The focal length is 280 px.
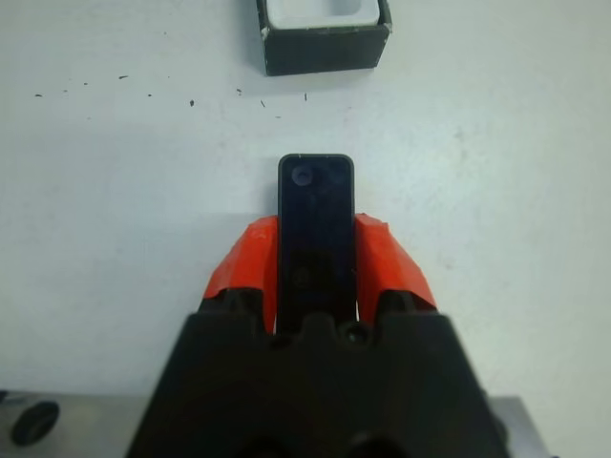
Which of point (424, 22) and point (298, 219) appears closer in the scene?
point (298, 219)

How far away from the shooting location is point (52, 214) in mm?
111

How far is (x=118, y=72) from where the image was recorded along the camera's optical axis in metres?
0.118

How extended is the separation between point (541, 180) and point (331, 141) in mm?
95

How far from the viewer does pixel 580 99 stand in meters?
0.130

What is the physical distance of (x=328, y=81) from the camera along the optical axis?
0.404 ft

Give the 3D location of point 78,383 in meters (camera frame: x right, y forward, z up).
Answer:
(-0.090, 0.106, -0.052)

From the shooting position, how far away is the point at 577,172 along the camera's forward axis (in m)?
0.126

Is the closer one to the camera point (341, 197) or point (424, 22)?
point (341, 197)

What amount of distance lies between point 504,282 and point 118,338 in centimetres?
15.7

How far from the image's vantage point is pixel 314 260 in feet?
0.346

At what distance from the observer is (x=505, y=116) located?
127 millimetres

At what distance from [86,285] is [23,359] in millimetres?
37

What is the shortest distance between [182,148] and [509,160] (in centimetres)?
14.0

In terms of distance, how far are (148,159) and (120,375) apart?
3.35 inches

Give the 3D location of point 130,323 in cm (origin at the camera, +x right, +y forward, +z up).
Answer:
(-7.1, 11.0, -3.0)

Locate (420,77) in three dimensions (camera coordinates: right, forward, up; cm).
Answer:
(4.7, 12.6, 7.5)

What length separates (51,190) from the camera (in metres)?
0.112

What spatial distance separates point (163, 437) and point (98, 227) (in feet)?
0.333

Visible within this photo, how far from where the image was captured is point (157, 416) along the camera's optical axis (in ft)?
0.144
